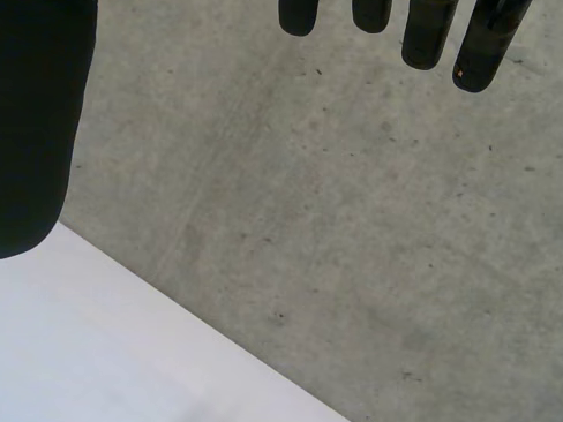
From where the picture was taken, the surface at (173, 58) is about 71.2 cm away.
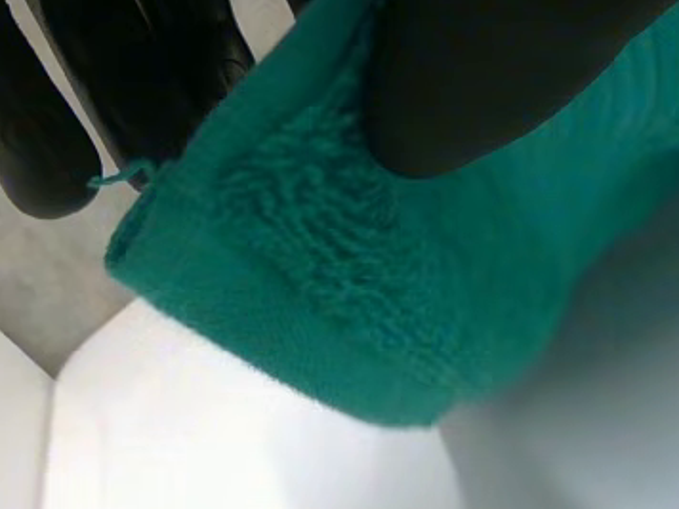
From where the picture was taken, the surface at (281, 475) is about 41.8 cm away.
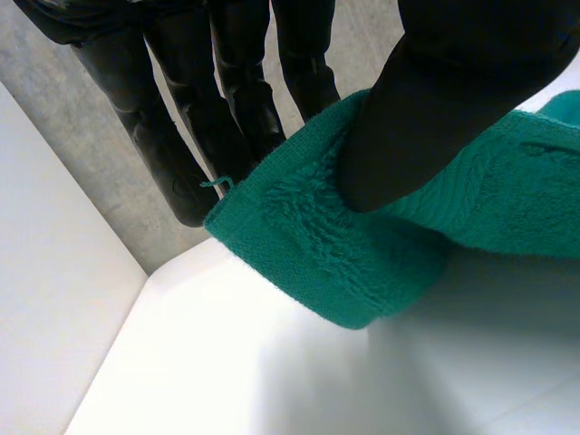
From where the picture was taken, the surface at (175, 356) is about 36.0 cm away.
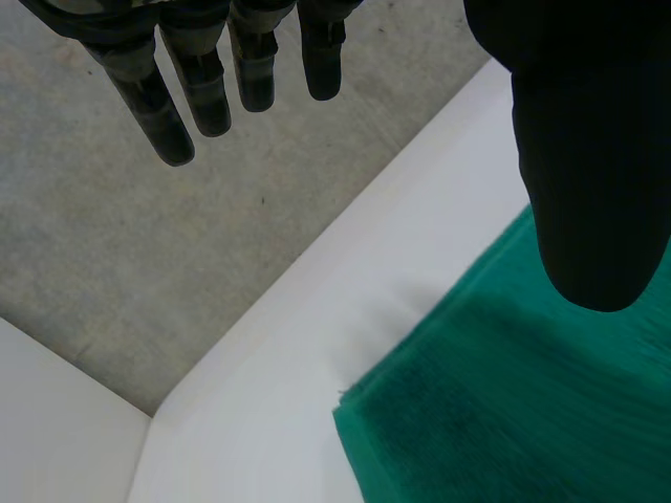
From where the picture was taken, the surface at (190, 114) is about 56.5 cm away.
